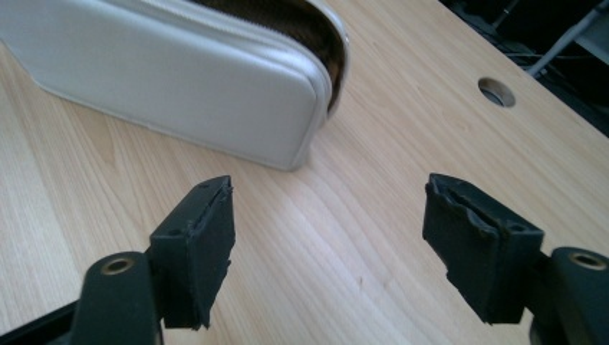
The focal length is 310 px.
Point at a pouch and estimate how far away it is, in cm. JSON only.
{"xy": [219, 71], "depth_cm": 16.2}
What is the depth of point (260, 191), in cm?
22.6
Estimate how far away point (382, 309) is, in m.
0.202
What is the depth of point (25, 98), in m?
0.220
